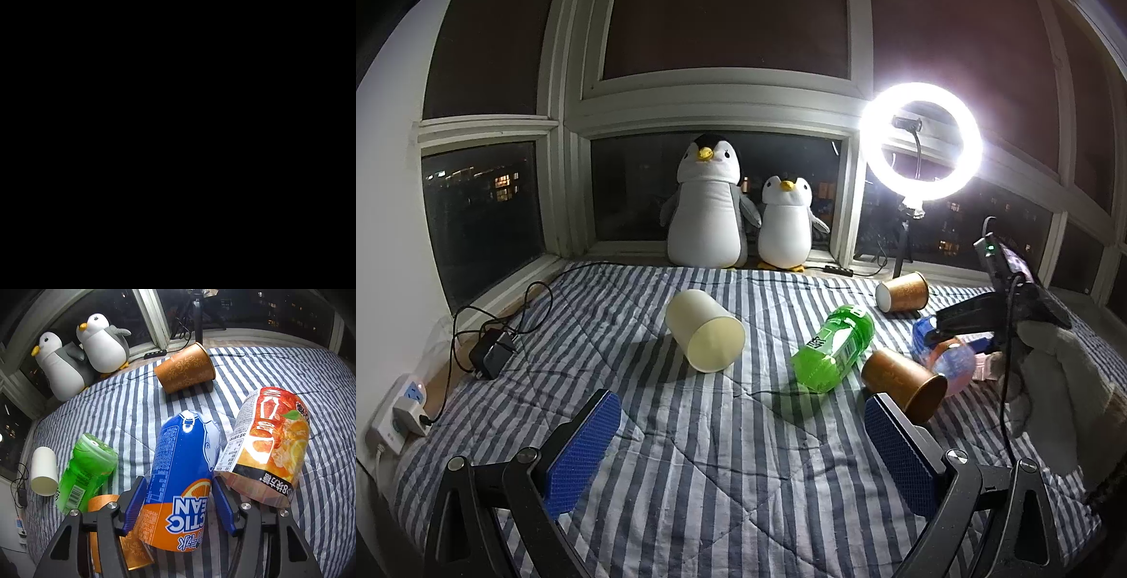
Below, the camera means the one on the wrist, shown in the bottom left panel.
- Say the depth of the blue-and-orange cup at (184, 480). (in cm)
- 10.2 centimetres
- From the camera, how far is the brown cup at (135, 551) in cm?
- 9.7 centimetres
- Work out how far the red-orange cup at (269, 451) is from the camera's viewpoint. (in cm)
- 8.4 centimetres
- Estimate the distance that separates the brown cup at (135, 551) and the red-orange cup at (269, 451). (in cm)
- 14.8 centimetres
